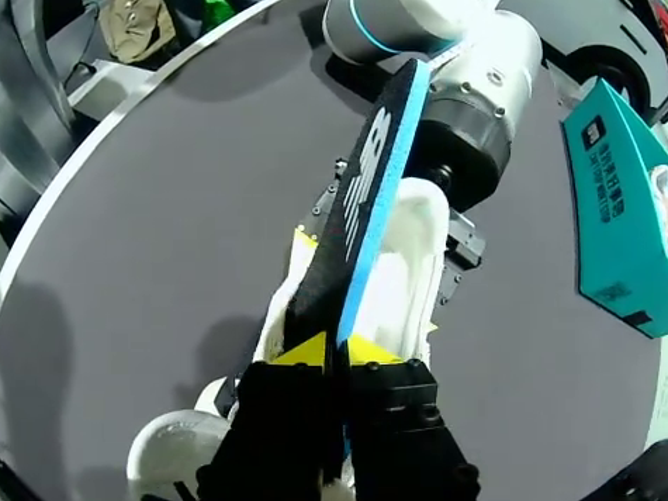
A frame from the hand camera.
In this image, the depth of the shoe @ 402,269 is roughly 16.0 centimeters.
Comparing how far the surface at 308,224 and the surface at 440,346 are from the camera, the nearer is the surface at 308,224.
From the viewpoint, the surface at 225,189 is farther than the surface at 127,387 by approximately 7.9 centimeters.
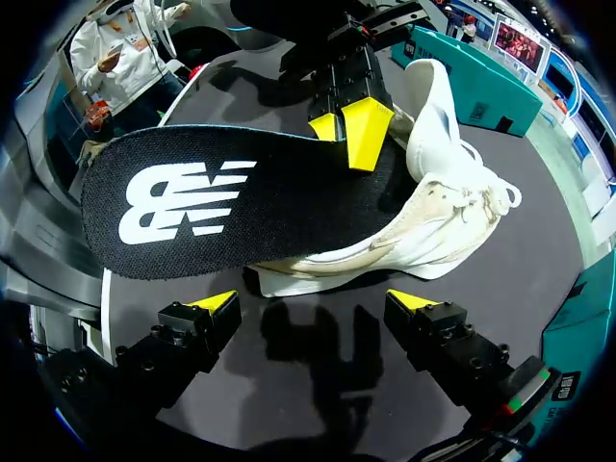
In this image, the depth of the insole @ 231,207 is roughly 6.9 centimeters.
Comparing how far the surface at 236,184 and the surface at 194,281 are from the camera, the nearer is the surface at 236,184.
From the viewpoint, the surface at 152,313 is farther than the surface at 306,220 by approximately 6.9 centimeters.
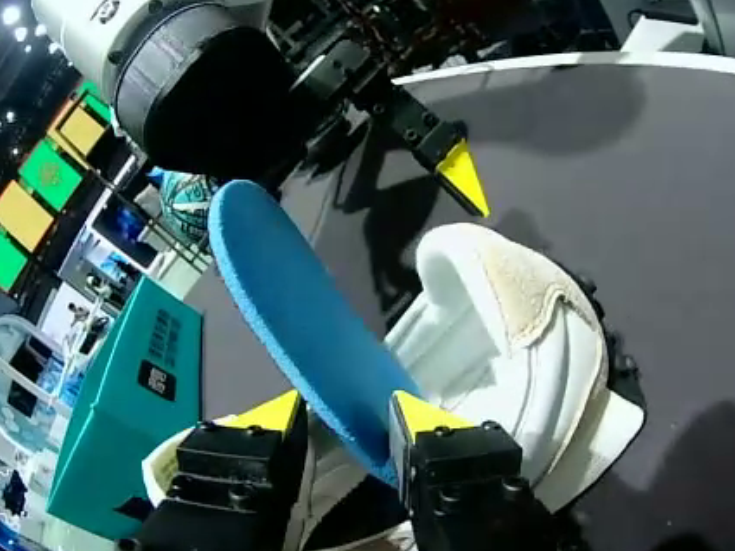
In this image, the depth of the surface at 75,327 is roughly 444.2 centimeters.
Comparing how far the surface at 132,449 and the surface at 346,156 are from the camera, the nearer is the surface at 132,449.
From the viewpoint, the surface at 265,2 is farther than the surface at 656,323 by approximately 10.2 centimeters.
